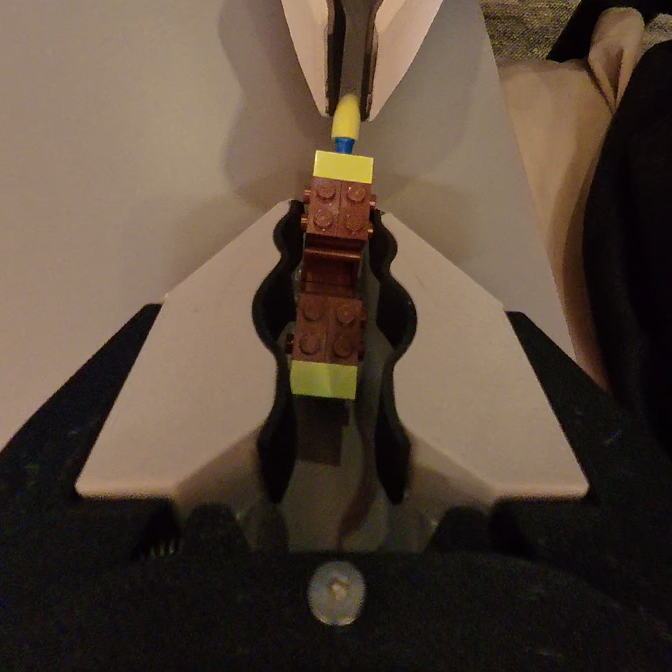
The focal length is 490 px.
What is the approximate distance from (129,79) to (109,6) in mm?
28

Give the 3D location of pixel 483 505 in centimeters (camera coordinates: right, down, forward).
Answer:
(1.9, 2.1, 6.7)

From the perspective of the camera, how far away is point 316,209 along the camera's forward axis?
0.404 feet

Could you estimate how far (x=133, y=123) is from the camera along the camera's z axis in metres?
0.146

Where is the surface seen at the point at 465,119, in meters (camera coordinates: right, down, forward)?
(0.049, -0.083, 0.173)

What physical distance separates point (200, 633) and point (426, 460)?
0.113 feet

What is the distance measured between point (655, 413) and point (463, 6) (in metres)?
0.169

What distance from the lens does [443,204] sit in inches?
6.58

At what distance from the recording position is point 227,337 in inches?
3.50

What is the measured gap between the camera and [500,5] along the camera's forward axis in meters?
1.021

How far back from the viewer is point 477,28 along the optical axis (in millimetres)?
180

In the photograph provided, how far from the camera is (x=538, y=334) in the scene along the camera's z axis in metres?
0.089

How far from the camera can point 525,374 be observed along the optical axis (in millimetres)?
82

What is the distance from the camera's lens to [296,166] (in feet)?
0.514

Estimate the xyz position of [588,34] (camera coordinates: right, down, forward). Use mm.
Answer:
(179, -214, 311)
